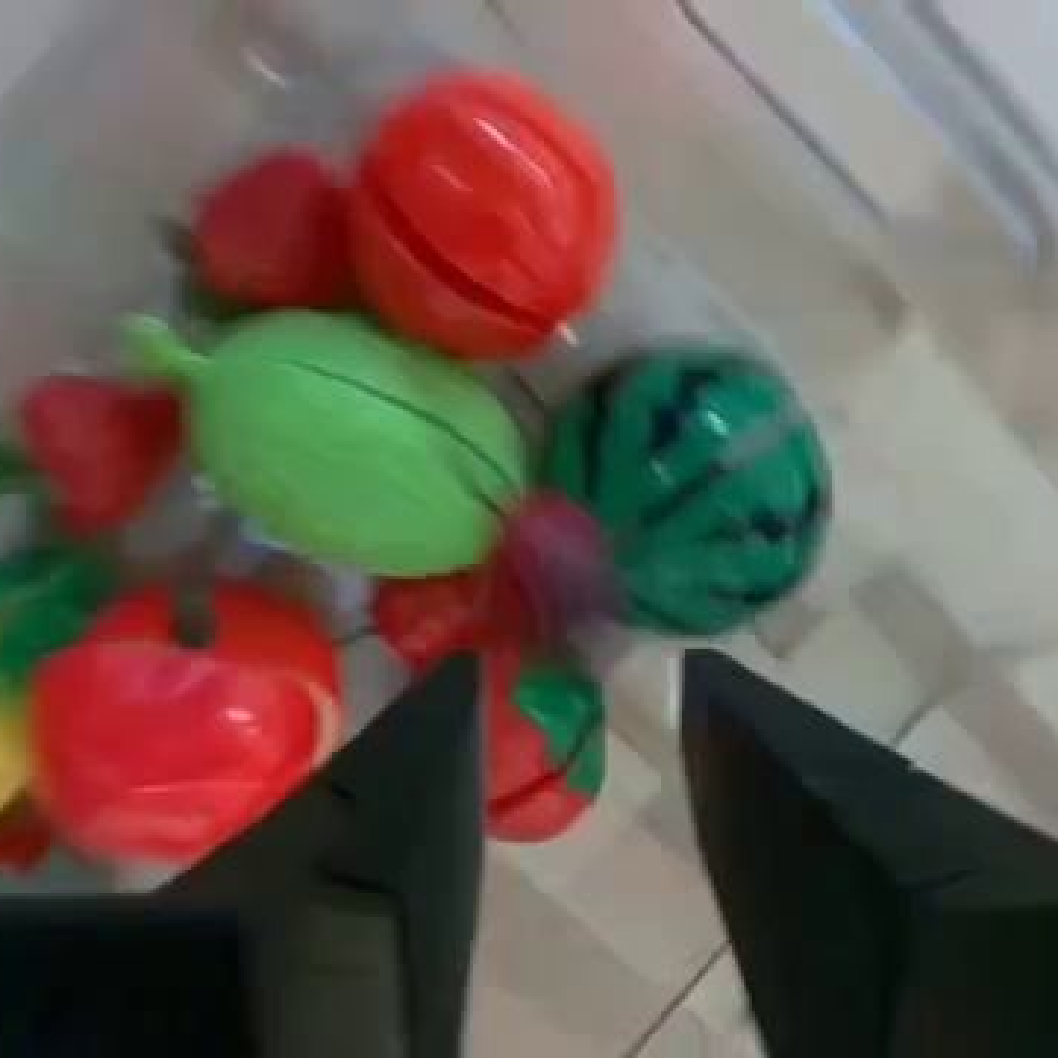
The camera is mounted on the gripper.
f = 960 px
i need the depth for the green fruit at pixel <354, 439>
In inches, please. 6.9 inches
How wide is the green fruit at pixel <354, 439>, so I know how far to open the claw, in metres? 0.043 metres
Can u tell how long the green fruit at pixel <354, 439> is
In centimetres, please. 7.5 centimetres
